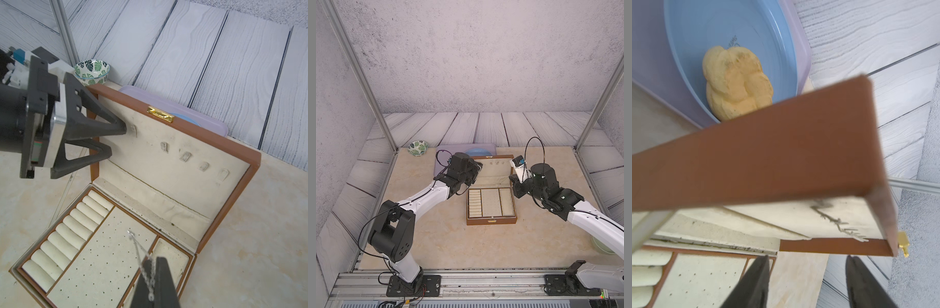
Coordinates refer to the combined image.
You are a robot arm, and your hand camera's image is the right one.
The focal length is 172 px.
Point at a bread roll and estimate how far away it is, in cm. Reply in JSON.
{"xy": [734, 85], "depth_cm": 19.3}
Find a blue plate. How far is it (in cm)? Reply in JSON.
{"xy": [721, 32], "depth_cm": 21.0}
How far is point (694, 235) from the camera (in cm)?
15.9
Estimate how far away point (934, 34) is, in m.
0.31
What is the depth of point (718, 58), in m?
0.18
